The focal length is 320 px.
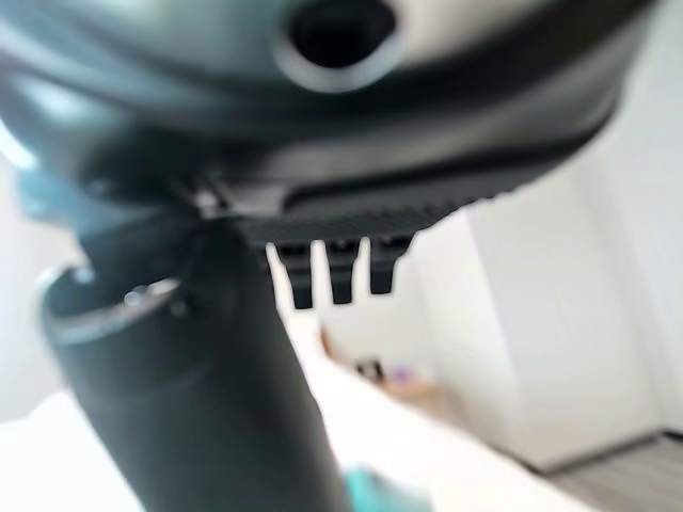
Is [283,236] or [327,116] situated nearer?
[327,116]

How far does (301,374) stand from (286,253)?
6.0 centimetres

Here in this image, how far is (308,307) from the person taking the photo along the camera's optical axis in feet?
0.511

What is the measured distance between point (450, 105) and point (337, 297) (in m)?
0.117

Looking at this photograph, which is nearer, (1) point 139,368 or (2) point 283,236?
(1) point 139,368

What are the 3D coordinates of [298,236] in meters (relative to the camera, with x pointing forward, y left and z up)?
(0.084, 0.011, 0.008)

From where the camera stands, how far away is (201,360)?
0.192ft

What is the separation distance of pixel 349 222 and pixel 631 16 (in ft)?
0.184

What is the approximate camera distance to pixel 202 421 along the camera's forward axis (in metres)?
0.061

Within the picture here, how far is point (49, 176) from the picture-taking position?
1.93 inches

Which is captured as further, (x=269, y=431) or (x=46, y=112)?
(x=269, y=431)

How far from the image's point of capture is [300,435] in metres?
0.075

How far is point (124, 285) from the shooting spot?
5.7 cm

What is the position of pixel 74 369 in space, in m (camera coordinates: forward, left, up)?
(0.055, 0.045, -0.017)

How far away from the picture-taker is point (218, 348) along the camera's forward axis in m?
0.060

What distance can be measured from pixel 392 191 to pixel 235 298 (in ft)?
0.121

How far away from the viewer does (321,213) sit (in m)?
0.064

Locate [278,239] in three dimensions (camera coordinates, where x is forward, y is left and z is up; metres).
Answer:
(0.084, 0.016, 0.007)

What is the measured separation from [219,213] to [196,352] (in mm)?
26

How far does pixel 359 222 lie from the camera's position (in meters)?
0.078

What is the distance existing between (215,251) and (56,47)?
0.035 metres
